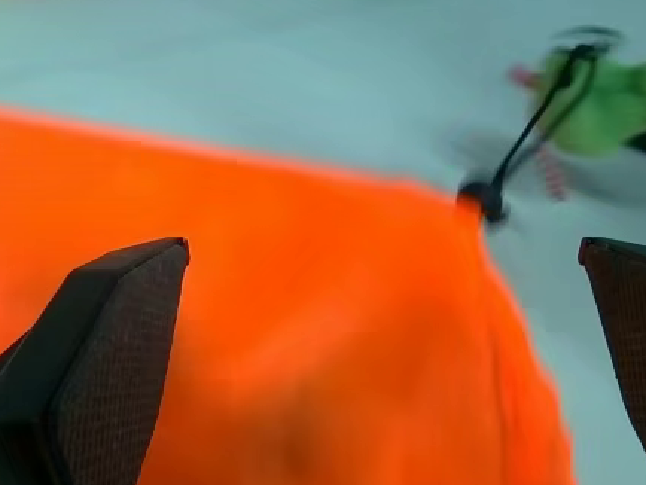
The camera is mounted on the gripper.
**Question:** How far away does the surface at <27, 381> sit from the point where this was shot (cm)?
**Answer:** 6.2 cm.

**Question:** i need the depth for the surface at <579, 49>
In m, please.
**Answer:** 0.235 m.

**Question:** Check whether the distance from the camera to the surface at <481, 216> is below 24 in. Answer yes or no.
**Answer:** Yes.

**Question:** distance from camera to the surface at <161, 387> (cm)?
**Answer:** 9.2 cm.

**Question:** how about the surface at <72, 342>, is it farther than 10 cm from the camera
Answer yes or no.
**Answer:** No.

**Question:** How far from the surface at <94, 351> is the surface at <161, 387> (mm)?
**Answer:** 27 mm.

